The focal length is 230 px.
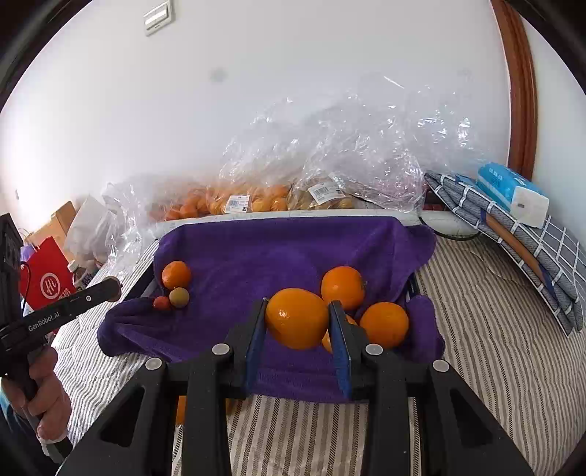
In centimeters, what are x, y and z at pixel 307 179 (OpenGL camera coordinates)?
(1.5, 11.3, -35.4)

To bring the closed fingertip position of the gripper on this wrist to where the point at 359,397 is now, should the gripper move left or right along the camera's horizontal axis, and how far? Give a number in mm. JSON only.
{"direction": "right", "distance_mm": 21}

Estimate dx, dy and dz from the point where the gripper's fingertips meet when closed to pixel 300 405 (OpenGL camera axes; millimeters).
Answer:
(1, -87, -18)

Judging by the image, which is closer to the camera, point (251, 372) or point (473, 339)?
point (251, 372)

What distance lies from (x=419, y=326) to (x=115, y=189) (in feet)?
1.563

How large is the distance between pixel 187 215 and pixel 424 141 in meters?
0.424

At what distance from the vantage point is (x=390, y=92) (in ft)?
0.788

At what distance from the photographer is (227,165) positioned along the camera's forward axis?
41.1cm

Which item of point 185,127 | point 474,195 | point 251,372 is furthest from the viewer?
point 185,127

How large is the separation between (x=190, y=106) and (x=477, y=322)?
0.599 meters

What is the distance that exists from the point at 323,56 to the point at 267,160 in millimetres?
235

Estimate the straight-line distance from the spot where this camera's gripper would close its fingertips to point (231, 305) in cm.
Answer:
13.1

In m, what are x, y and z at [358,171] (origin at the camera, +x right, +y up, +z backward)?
(0.092, 0.116, -0.316)

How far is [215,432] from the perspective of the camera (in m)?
0.041

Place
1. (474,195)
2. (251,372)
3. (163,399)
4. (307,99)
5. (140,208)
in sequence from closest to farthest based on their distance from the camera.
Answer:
(163,399), (251,372), (474,195), (140,208), (307,99)

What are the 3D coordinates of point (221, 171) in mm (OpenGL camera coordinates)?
(-152, 155, -417)

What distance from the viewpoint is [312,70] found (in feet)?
1.043

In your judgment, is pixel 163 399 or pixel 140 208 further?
pixel 140 208

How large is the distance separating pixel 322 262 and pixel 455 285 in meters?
0.162

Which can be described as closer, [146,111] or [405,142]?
[405,142]

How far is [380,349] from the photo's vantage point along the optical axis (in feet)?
0.252

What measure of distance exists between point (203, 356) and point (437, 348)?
0.169 metres

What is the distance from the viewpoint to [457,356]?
0.485ft

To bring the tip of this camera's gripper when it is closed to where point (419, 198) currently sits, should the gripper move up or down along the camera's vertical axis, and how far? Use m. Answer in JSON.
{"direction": "up", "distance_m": 0.103}

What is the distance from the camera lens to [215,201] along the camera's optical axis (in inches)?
16.56

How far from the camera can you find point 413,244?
238 mm

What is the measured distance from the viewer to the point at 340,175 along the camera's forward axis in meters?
0.321
